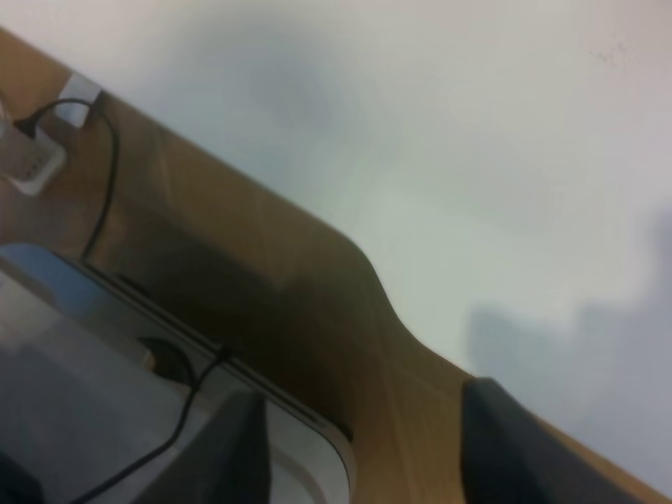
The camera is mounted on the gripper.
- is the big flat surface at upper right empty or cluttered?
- empty
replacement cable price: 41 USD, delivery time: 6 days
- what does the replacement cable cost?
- 41 USD
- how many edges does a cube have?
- 12 edges
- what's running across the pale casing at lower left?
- A black cable runs across the pale casing.
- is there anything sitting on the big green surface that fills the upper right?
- The big surface there is white, not green, and nothing is sitting on it.
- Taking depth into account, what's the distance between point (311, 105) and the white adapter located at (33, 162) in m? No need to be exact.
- 0.89 meters
